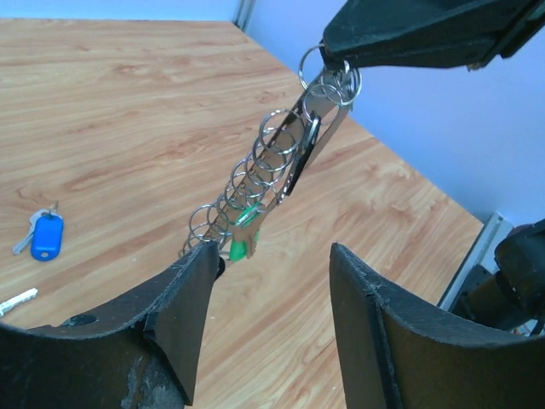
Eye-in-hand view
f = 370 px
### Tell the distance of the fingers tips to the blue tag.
0.277 m

